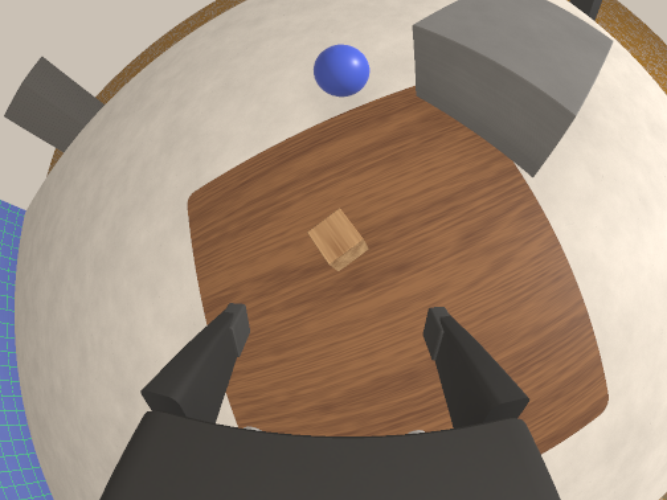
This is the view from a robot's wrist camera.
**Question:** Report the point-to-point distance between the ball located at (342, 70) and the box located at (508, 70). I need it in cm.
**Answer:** 14.5

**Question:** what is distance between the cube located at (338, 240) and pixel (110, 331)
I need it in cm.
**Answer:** 33.5

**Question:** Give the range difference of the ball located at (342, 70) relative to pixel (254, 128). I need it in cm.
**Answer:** -6.8

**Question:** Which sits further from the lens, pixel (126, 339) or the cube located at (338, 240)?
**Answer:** pixel (126, 339)

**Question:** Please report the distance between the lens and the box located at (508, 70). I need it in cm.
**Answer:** 13.3

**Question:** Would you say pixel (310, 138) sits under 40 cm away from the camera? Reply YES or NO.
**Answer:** YES

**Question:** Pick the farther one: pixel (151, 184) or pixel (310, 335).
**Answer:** pixel (151, 184)

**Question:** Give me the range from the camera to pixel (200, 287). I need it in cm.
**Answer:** 25.1

